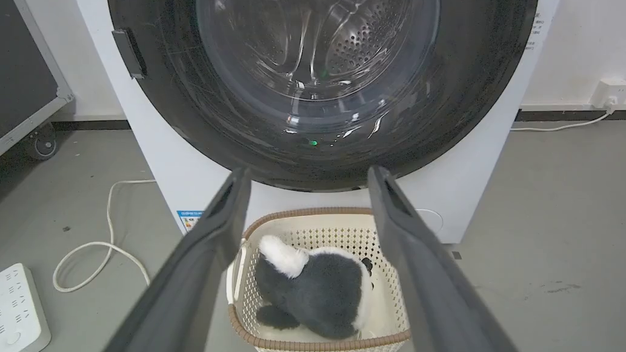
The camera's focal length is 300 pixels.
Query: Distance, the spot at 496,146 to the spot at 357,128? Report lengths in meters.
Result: Around 0.231 m
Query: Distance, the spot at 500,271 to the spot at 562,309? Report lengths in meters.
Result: Around 0.120 m
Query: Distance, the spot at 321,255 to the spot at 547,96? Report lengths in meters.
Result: Around 0.994 m
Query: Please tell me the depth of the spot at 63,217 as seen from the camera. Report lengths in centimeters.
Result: Around 82.1 cm
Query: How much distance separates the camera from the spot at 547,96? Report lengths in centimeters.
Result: Around 96.9 cm
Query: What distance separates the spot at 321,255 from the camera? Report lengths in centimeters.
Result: Around 53.1 cm
